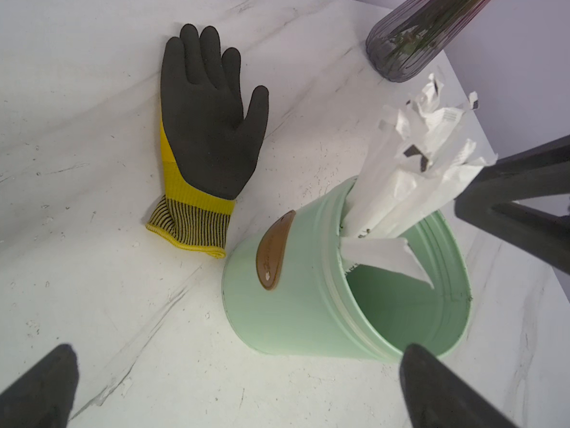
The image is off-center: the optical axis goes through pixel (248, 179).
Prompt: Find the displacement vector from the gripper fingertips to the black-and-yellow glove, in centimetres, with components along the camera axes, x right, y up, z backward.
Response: (-3.3, 8.7, -23.0)

